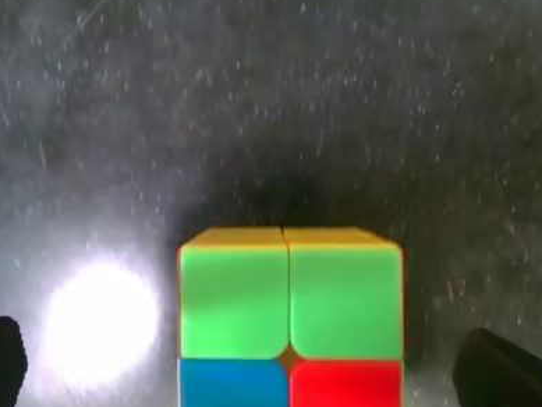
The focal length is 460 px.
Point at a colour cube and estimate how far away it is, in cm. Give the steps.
Pixel: (290, 365)
Endpoints: (180, 332), (401, 332)
Size in the image = 401 - 180 = 221 px
True size ≈ 4.7 cm
Distance from the camera = focal length * true size / size in the image = 460 * 4.7 / 221 = 9.8 cm
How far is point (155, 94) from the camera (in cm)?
15.6
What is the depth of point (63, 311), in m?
0.157
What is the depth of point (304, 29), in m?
0.153
